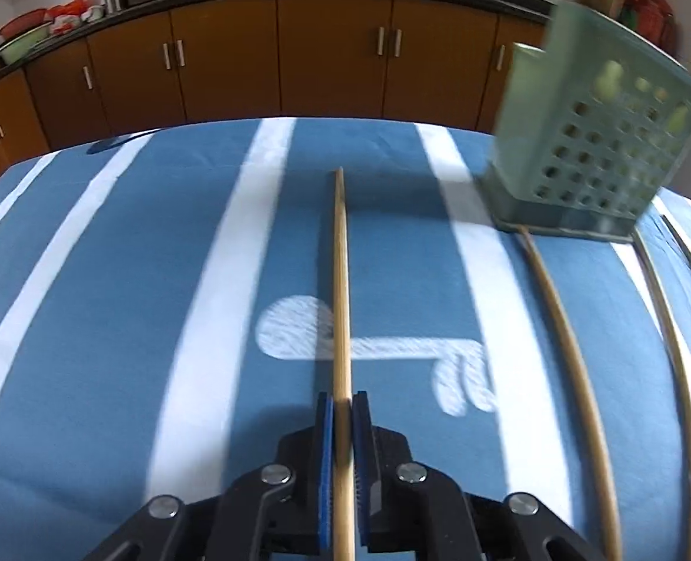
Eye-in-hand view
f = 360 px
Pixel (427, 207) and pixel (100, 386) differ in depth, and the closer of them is pixel (100, 386).
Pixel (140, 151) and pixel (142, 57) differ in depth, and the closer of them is pixel (140, 151).
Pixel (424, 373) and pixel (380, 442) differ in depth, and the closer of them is pixel (380, 442).
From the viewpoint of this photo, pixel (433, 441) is 118 mm away.
